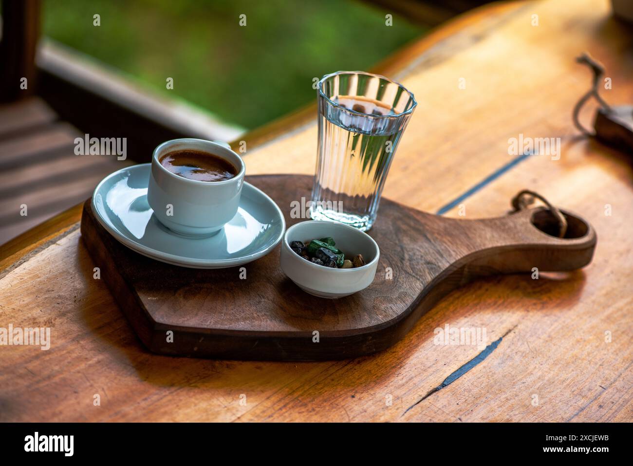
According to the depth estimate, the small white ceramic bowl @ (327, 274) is 608 mm from the camera.
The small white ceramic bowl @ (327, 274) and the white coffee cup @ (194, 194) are 93 mm apart.
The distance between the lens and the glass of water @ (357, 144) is 677 mm.
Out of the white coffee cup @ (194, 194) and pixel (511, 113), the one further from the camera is pixel (511, 113).
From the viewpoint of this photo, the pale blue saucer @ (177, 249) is 631 mm away.
